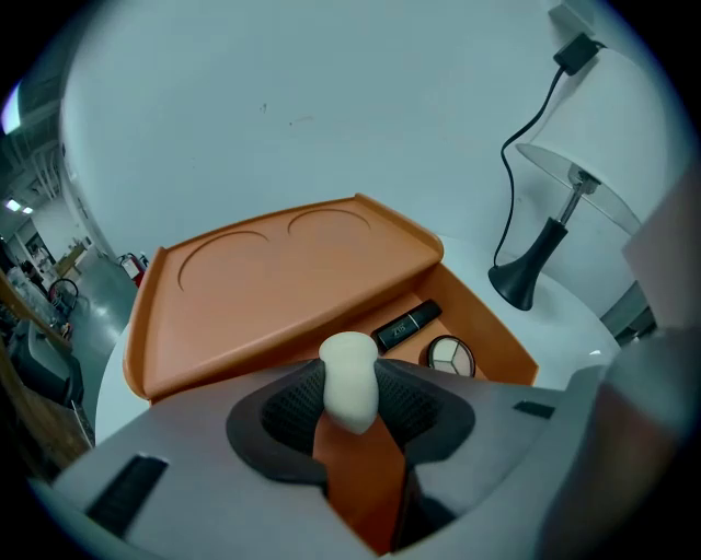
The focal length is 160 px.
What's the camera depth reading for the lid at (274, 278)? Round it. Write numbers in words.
eleven centimetres
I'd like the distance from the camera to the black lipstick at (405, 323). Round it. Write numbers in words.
fourteen centimetres
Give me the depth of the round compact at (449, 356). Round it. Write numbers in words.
thirteen centimetres
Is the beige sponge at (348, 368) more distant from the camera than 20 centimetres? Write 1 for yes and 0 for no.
0
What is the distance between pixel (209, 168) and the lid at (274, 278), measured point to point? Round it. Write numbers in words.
forty-one centimetres
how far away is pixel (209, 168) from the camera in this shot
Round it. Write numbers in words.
twenty-seven centimetres
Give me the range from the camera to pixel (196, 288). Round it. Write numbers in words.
ten centimetres
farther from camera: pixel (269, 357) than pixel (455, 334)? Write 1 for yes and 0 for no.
0
